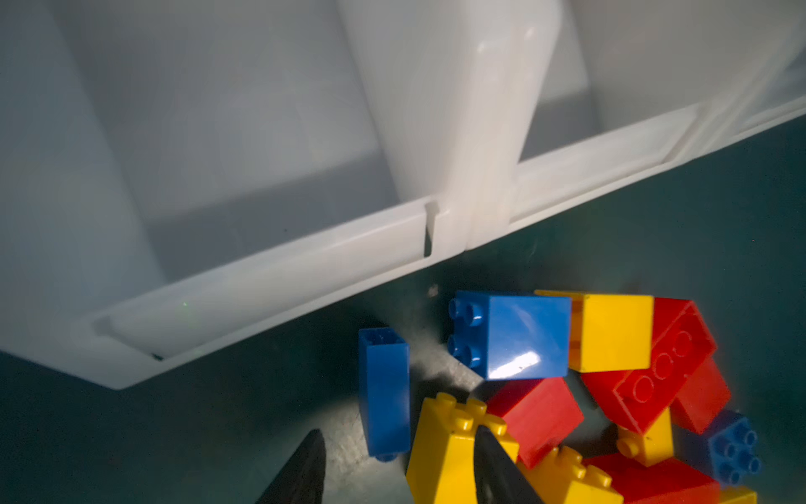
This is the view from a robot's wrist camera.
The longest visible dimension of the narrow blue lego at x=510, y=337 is 5.0 cm.
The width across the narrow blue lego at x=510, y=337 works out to 3.3 cm.
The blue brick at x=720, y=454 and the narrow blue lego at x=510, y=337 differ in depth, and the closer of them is the narrow blue lego.
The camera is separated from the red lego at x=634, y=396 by 14.5 cm.
